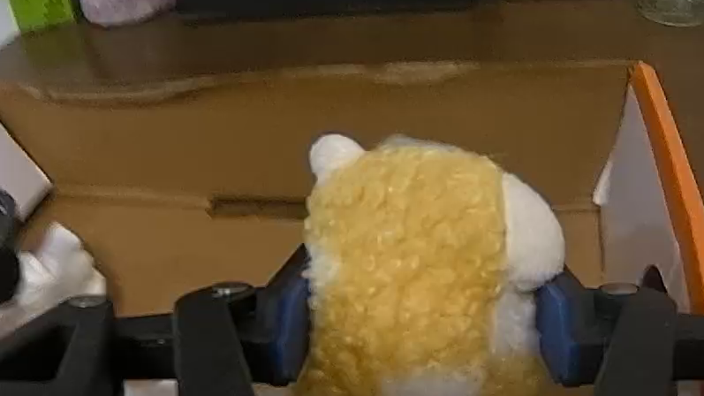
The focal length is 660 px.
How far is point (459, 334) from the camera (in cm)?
10.6
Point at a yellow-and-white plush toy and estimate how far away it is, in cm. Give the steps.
Location: (431, 248)
Edges: (310, 284), (531, 297)
Size in the image = √((531 − 310)² + (297 − 284)²) = 221 px
Physical size ≈ 3.9 cm
Distance from the camera = focal length × physical size / size in the image = 660 × 3.9 / 221 = 11.6 cm
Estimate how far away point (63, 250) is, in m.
0.241
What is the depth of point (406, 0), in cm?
48.7
